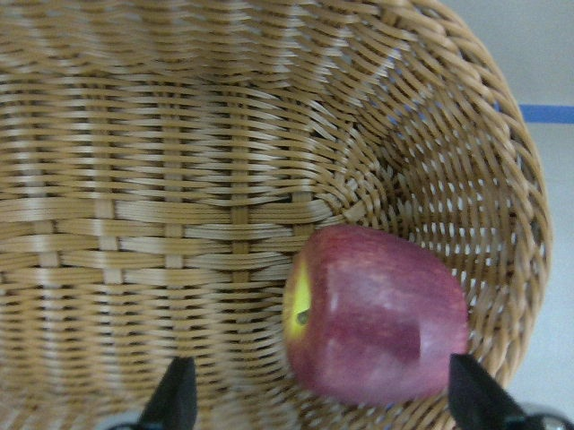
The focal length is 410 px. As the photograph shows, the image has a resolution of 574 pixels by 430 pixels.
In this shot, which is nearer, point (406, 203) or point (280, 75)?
point (280, 75)

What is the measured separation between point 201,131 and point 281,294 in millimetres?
96

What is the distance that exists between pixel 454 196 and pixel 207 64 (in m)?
0.14

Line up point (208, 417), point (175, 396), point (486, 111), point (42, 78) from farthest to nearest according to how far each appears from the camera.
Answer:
point (208, 417) > point (42, 78) > point (486, 111) > point (175, 396)

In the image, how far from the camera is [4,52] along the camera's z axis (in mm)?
186

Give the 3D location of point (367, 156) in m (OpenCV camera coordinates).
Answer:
(0.040, -0.030, 0.223)

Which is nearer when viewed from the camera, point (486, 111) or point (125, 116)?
point (486, 111)

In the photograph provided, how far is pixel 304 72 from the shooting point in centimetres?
20.0

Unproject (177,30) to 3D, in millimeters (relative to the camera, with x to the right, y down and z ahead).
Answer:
(-50, -79, 181)

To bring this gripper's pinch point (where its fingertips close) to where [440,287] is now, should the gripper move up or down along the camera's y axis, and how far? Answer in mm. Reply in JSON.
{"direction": "up", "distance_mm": 27}

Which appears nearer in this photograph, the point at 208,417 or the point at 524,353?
the point at 524,353

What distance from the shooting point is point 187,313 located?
21.8 cm

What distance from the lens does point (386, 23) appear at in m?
0.17

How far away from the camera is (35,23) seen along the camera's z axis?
0.571 ft

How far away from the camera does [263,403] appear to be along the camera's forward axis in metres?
0.23

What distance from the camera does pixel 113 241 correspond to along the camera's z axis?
0.21 m

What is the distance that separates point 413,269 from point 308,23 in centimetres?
11.4

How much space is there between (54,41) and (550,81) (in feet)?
0.86

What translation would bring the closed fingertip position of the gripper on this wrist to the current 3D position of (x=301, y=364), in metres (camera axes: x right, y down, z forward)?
(-0.007, 0.006, 0.021)

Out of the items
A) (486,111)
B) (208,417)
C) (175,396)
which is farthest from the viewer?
(208,417)

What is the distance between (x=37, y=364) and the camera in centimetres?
21.5

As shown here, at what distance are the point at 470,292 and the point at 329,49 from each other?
0.13m

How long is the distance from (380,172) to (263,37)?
0.09 m

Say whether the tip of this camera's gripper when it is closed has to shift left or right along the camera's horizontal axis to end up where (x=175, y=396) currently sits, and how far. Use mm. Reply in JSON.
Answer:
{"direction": "left", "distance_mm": 45}

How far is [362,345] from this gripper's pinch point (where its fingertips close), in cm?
2.0

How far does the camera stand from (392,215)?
0.745ft

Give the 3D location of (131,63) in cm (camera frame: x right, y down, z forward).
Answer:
(-7.7, -7.1, 19.7)
